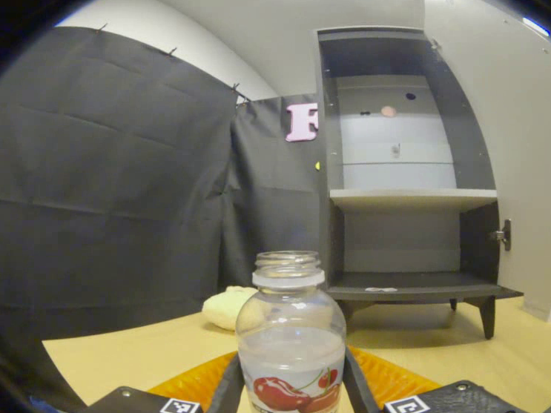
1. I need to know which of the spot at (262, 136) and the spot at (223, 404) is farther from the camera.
The spot at (262, 136).
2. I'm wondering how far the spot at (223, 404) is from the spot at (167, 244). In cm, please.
Approx. 96.0 centimetres.
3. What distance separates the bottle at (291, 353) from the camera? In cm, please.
Approx. 9.4 centimetres.
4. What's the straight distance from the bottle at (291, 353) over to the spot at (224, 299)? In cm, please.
Approx. 44.6 centimetres.
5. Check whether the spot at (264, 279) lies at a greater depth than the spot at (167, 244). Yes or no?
No.
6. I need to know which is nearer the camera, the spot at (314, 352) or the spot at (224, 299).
The spot at (314, 352).
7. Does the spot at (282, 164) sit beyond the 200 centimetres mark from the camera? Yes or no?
No.
